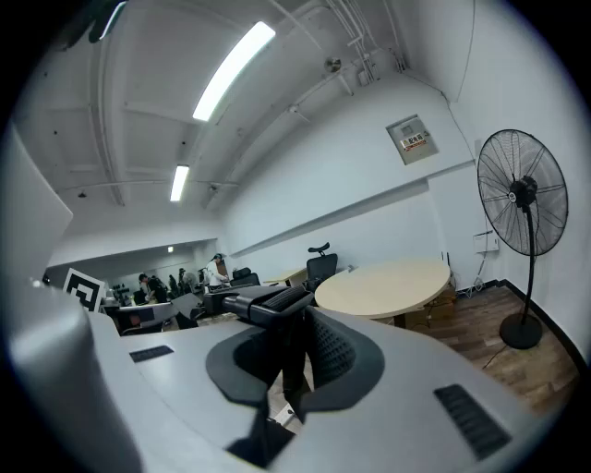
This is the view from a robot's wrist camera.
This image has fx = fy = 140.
Report the depth value at the point at [171, 250]. Report lengths in meters.
=> about 3.75 metres
Checking: how far is the point at [257, 210] from my camera right now, in meters?
=> about 3.04 metres
The point at [267, 235] is how far from the camera, in meters?
=> about 2.95 metres
From the camera's point of view, is the point at [333, 239] or the point at [399, 192] farther away?
=> the point at [333, 239]
The point at [356, 160] to the point at [333, 239], how far, in meters?
=> about 1.20 metres
How far back from the lens is the point at [356, 160], in meters?
=> about 1.67 metres
i need the depth for the point at [357, 157]
Report lengths in meters.
=> about 1.65 metres
